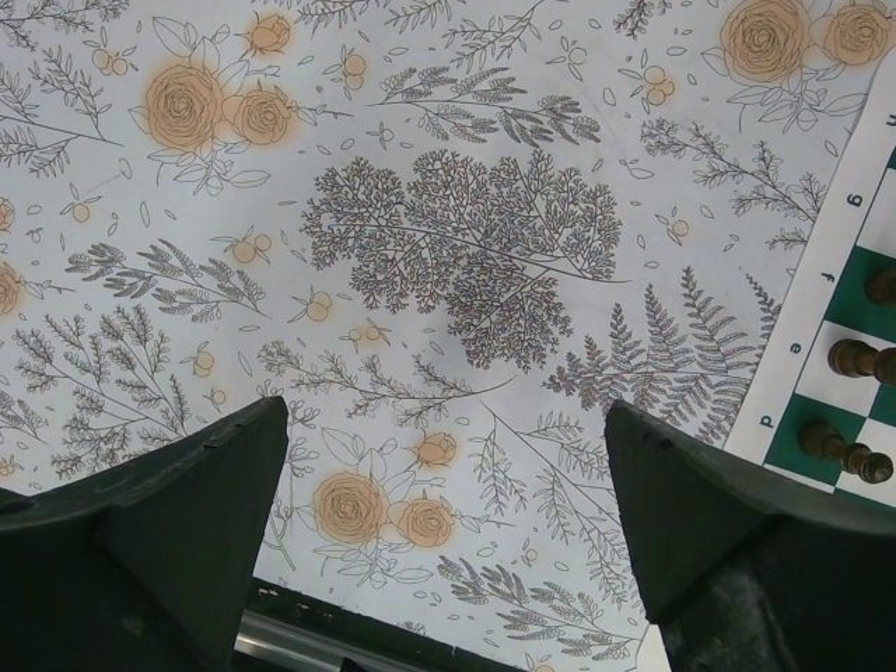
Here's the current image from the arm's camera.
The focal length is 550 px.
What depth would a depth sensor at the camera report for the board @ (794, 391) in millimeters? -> It's 262 mm away.
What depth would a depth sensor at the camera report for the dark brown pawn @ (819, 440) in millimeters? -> It's 256 mm away.
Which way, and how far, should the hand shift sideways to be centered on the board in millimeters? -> 169 mm right, approximately.
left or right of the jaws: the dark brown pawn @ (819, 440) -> I'd say right.
